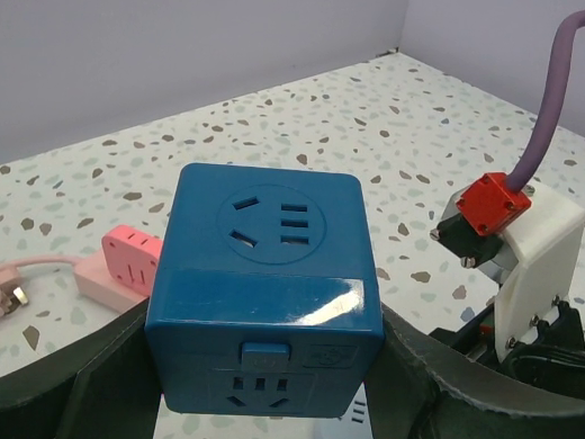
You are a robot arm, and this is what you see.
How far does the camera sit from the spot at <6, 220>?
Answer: Approximately 0.468m.
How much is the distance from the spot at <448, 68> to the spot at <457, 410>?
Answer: Approximately 0.886m.
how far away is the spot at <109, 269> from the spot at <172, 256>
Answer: Approximately 0.276m.
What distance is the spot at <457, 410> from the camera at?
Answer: Approximately 0.063m.
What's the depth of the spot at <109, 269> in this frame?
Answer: Approximately 0.359m.
